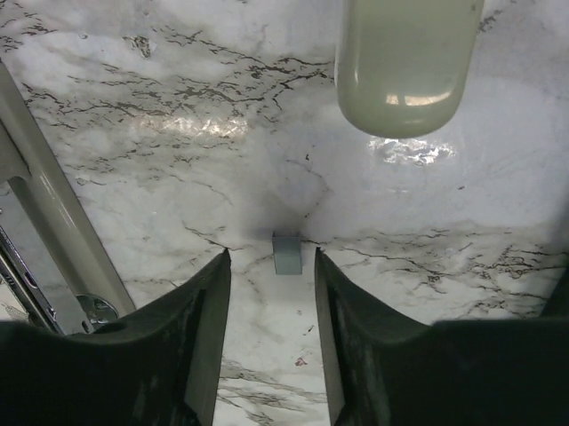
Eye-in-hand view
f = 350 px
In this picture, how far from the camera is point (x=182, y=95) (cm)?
Its depth is about 13.3 cm.
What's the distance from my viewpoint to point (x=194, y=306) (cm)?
Point (x=194, y=306) sits about 9.1 cm away.
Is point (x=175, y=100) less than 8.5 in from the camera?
Yes
